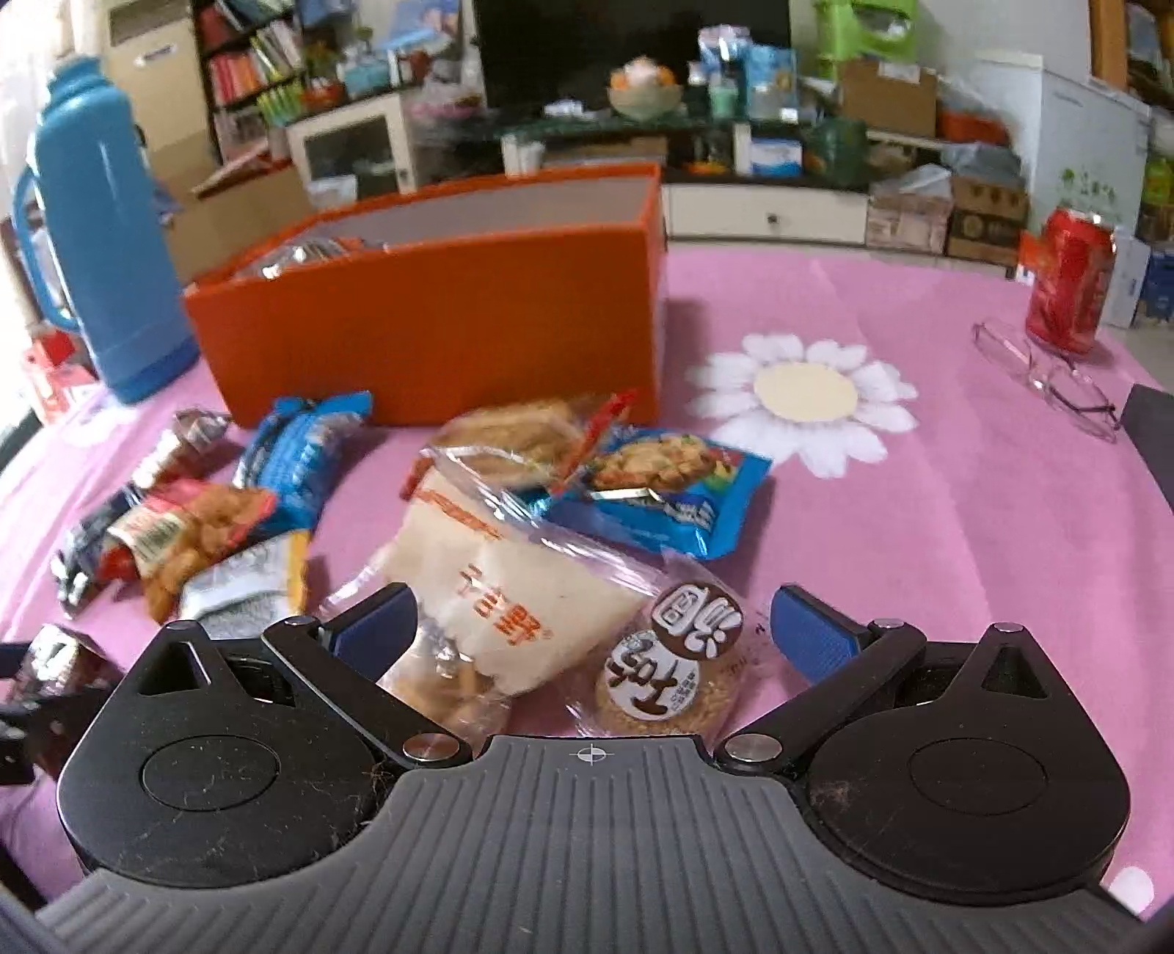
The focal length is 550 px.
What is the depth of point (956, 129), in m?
1.172
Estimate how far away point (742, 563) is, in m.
0.206
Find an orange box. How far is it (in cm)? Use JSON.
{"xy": [507, 289], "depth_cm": 23.6}
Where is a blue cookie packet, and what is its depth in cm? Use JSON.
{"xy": [654, 488], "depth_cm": 20.5}
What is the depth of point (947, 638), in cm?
16.6
